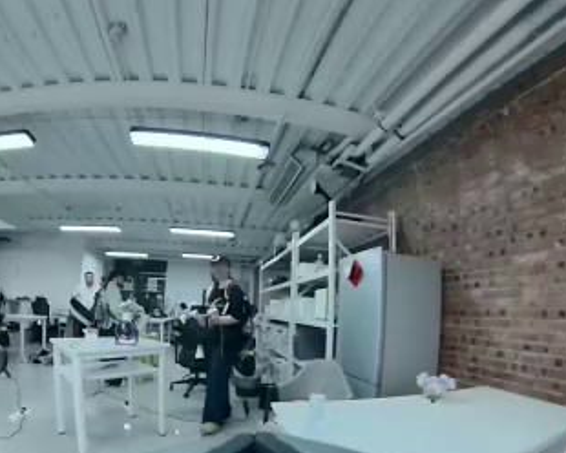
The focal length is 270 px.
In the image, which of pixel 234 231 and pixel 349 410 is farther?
pixel 234 231

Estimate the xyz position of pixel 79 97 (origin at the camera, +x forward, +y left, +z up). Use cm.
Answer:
(195.6, 164.4, 116.8)

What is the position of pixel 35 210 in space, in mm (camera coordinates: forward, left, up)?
(4126, 4583, 538)

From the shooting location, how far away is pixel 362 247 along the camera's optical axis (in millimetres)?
2877

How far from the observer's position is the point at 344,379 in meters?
1.54

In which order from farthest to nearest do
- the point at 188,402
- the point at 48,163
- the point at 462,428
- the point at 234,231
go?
1. the point at 234,231
2. the point at 48,163
3. the point at 188,402
4. the point at 462,428

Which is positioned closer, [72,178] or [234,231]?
[72,178]

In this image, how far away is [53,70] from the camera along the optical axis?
178.7cm

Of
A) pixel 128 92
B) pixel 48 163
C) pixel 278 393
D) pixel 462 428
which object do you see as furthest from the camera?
pixel 48 163

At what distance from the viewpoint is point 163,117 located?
261.2cm

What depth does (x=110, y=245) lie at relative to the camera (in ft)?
15.07

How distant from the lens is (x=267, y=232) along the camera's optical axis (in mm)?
5291

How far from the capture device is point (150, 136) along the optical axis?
2.27m

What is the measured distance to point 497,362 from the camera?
129.2 centimetres

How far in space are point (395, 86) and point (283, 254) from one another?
226.6 centimetres

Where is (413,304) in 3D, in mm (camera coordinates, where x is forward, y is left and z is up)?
(1688, -867, -477)

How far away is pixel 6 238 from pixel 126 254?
270.3 cm

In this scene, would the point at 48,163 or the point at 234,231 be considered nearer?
the point at 48,163

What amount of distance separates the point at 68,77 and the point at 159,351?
2.45 meters

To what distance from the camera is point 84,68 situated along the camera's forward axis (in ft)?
6.11

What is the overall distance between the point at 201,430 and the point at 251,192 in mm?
3249

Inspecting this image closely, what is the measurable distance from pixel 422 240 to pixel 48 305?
19.559ft

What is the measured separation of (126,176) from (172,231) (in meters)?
1.33
